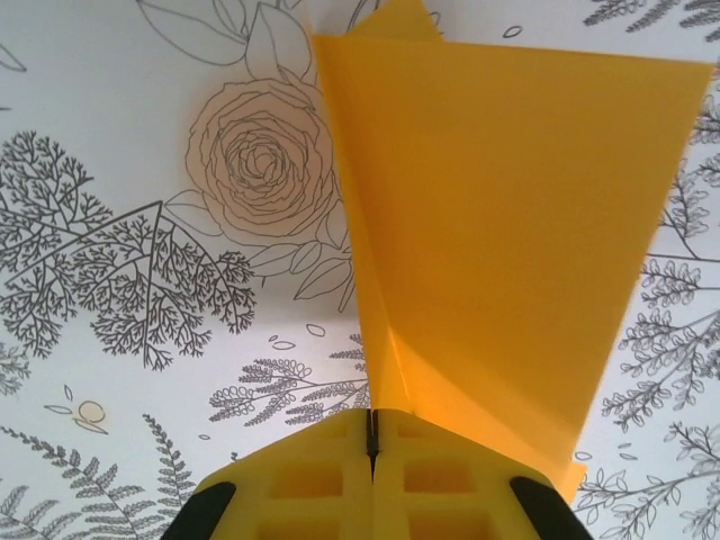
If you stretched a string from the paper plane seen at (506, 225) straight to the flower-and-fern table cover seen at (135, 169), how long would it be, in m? ~0.094 m
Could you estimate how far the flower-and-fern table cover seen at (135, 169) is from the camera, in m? ~0.109 m
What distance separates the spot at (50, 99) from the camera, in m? ~0.104 m
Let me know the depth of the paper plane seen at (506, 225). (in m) ~0.110 m
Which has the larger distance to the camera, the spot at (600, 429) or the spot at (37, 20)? the spot at (600, 429)
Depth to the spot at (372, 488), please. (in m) ~0.062 m
